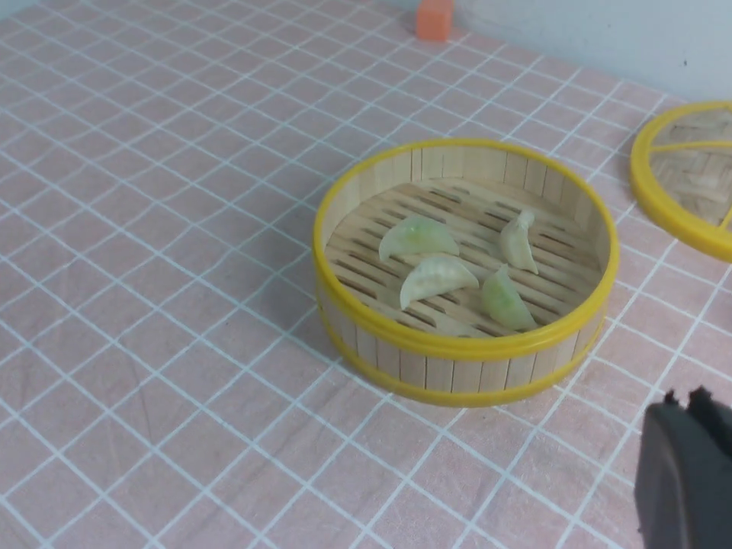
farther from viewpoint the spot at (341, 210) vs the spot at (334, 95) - the spot at (334, 95)
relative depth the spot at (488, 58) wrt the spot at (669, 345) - 28.3 centimetres
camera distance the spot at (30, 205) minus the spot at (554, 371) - 17.1 centimetres
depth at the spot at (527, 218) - 54.1 centimetres
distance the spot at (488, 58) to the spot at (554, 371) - 44.2 centimetres
